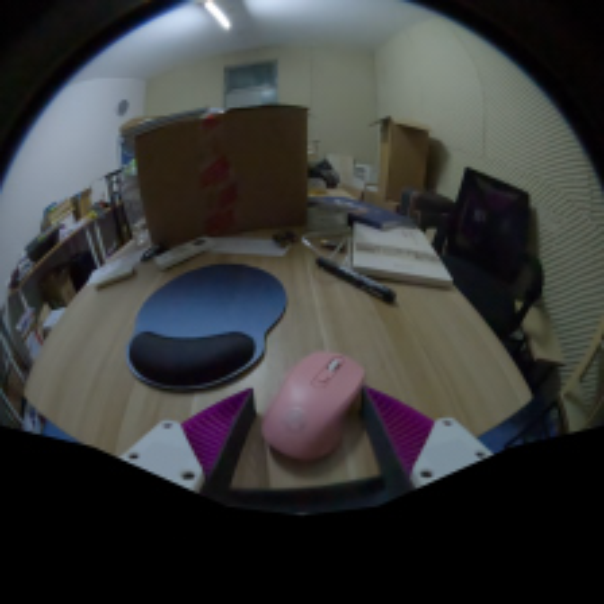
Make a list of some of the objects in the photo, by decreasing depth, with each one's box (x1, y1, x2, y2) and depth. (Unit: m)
1. cardboard box: [372, 116, 429, 202]; 1.556 m
2. white remote control: [154, 237, 213, 270]; 0.459 m
3. cardboard box: [135, 105, 307, 248]; 0.459 m
4. white book: [86, 251, 143, 289]; 0.439 m
5. white book: [353, 224, 453, 289]; 0.399 m
6. black pen: [315, 256, 396, 302]; 0.376 m
7. blue mouse pad: [127, 264, 286, 391]; 0.274 m

